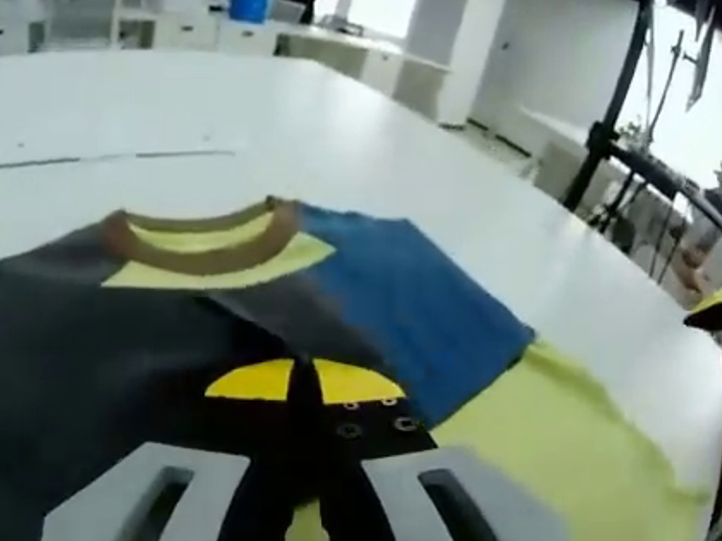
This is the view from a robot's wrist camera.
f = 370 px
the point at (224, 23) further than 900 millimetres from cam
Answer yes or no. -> yes
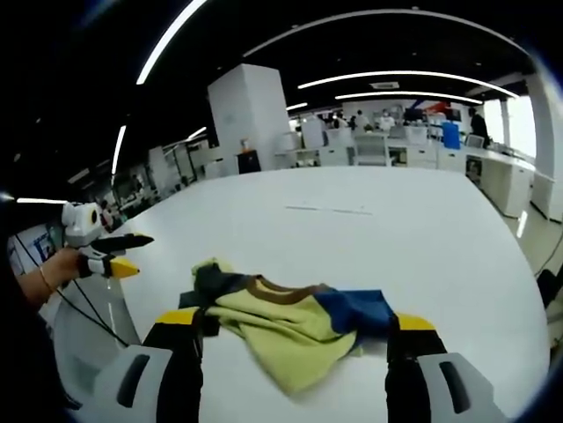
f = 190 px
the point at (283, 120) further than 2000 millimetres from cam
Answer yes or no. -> yes
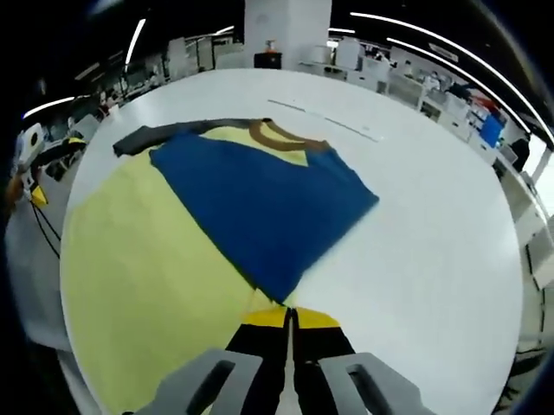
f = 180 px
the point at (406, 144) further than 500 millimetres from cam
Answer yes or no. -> no
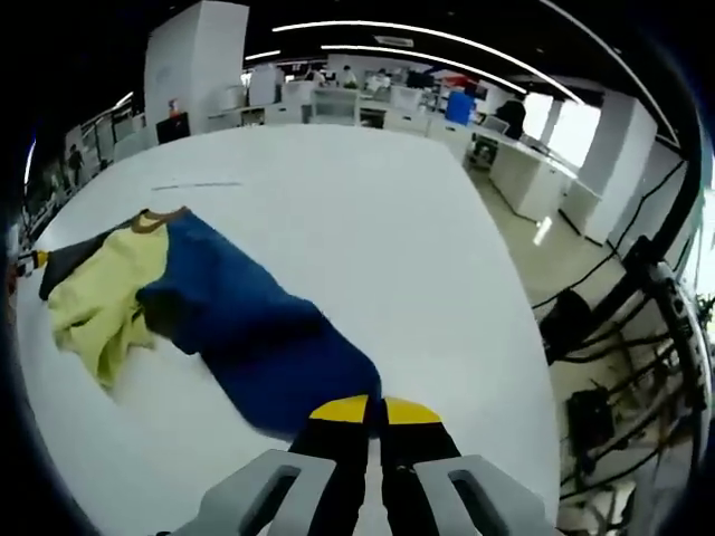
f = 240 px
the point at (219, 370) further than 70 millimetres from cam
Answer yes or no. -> yes
